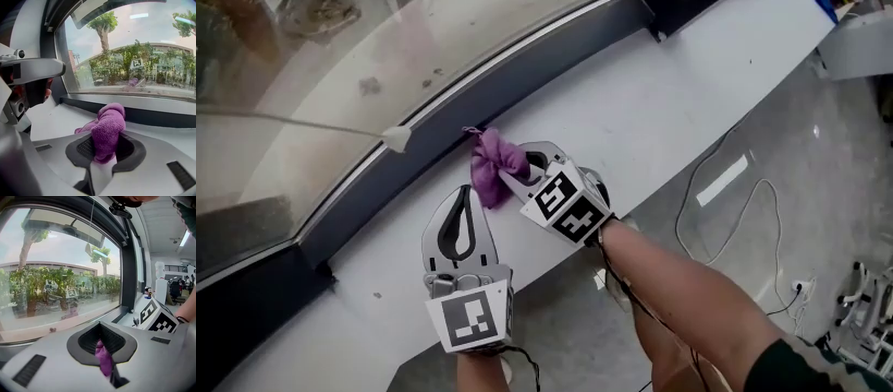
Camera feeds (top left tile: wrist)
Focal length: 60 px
What's the distance to the cloth at column 107, row 128 from the camera position in cm? Return JSON. Answer: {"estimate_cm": 6.9}
What's the distance to the surface at column 158, row 99 from the camera position in cm? Return JSON. Answer: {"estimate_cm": 10.9}
What's the distance to the surface at column 78, row 52 from the camera position in cm? Return JSON. Answer: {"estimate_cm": 27.4}
What's the distance to the surface at column 64, row 89 from the camera position in cm? Return JSON. Answer: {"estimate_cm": 46.5}
What's the distance to the surface at column 67, row 135 from the camera position in cm? Return JSON. Answer: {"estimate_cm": 16.6}
What's the distance to the surface at column 101, row 54 from the camera position in cm? Return JSON. Answer: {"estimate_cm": 20.5}
Depth to the surface at column 95, row 105, please. In cm, please. Return JSON. Answer: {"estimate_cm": 19.9}
